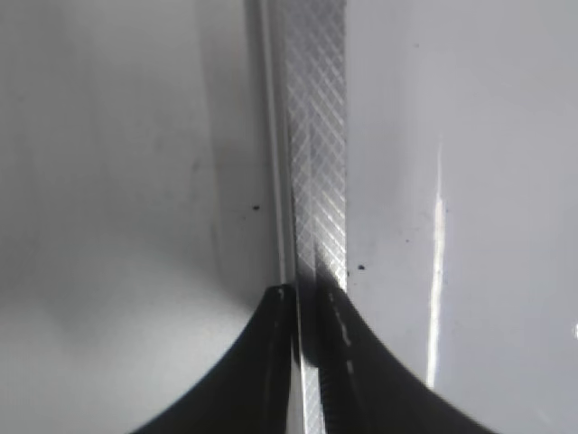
Question: Camera-to-point at 117,368 range? Give it in cm. Reply in plain English.
Answer: Relative to the camera, the point at 117,368 sits at a depth of 11.9 cm.

Question: Camera-to-point at 354,202 range? Give it in cm. Reply in plain English.
Answer: Relative to the camera, the point at 354,202 sits at a depth of 12.3 cm.

Question: Camera-to-point at 98,258 range? Give it in cm. Reply in plain English.
Answer: Relative to the camera, the point at 98,258 sits at a depth of 10.9 cm.

Question: Camera-to-point at 470,137 range? Give it in cm. Reply in plain English.
Answer: Relative to the camera, the point at 470,137 sits at a depth of 12.8 cm.

Question: Camera-to-point at 284,166 range? Give it in cm. Reply in plain English.
Answer: Relative to the camera, the point at 284,166 sits at a depth of 11.3 cm.

Question: Camera-to-point at 479,177 range? Give it in cm. Reply in plain English.
Answer: Relative to the camera, the point at 479,177 sits at a depth of 13.3 cm.

Question: Roughly how far is the point at 117,368 from the point at 479,177 in the actual scene? Give it in cm. Reply in plain English.
Answer: The estimated distance from the point at 479,177 to the point at 117,368 is 11.5 cm.

